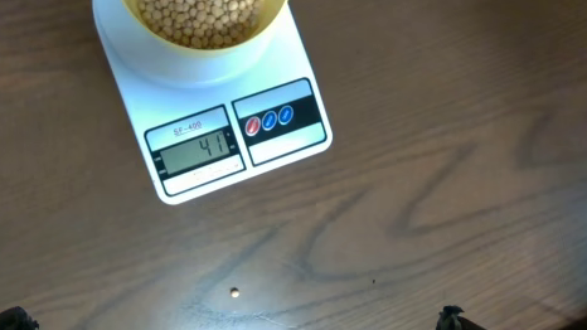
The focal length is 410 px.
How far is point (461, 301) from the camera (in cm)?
36.9
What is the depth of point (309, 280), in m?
0.352
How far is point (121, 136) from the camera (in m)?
0.338
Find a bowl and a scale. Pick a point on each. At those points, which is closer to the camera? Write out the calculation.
Bowl: at (270, 10), depth ≈ 29.3 cm
Scale: at (228, 117), depth ≈ 32.9 cm
Depths: 29.3 < 32.9
Answer: bowl
